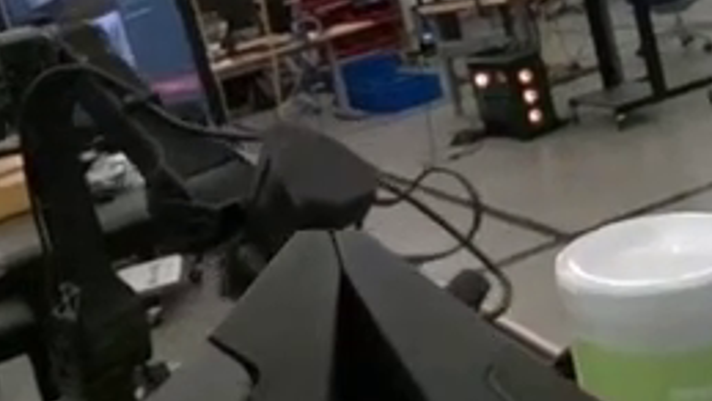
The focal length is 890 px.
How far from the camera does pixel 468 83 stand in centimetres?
555.6

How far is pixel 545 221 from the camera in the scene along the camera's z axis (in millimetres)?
3962

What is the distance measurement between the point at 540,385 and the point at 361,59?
5.882 meters

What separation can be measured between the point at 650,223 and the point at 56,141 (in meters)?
0.486

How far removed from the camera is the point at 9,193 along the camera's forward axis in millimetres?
1483

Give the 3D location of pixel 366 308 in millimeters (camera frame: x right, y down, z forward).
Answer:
(1, 10, 85)

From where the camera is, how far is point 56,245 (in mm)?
780

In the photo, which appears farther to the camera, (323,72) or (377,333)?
(323,72)

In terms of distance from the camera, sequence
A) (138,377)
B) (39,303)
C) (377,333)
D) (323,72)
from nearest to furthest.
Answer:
(377,333) → (138,377) → (39,303) → (323,72)

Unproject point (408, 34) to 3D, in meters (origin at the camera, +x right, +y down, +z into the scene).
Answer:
(0.330, -1.102, 5.888)

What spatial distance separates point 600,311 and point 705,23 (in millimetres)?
6220

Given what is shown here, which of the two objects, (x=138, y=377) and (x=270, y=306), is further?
(x=138, y=377)

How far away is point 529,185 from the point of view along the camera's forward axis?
444.8 centimetres

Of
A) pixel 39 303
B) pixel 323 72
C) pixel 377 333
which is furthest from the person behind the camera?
pixel 323 72

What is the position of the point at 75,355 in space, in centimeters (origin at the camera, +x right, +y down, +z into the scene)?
(-26.0, 14.3, 81.3)

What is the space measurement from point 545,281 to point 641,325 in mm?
3052

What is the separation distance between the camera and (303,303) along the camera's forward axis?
0.086 meters

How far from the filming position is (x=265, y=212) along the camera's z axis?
57.0 cm

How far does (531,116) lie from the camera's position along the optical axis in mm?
5281

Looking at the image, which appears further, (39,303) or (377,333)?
(39,303)

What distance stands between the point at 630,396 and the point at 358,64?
5.499 metres

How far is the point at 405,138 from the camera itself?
565.9cm

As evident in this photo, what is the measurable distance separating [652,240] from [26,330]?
93.9cm
